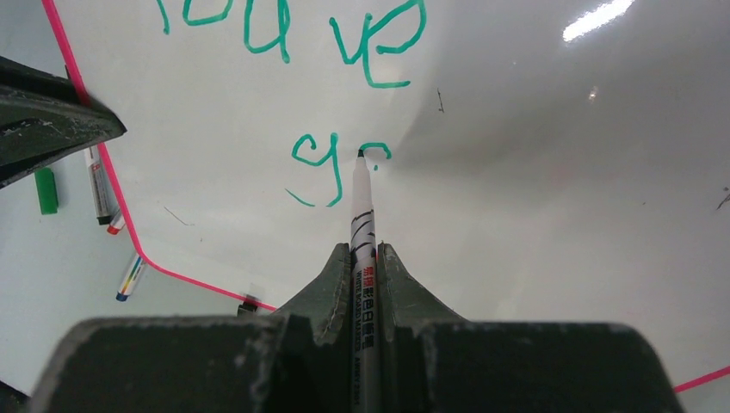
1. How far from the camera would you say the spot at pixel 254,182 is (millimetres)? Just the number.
215
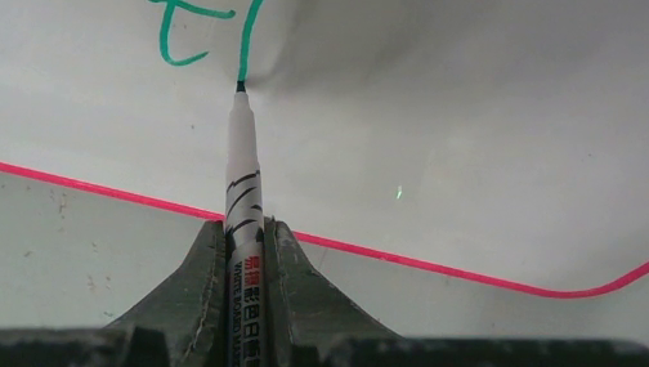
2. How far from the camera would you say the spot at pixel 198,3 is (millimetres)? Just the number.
153
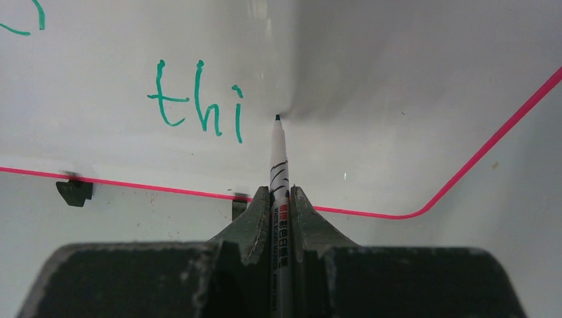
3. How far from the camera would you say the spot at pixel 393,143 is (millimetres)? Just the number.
191
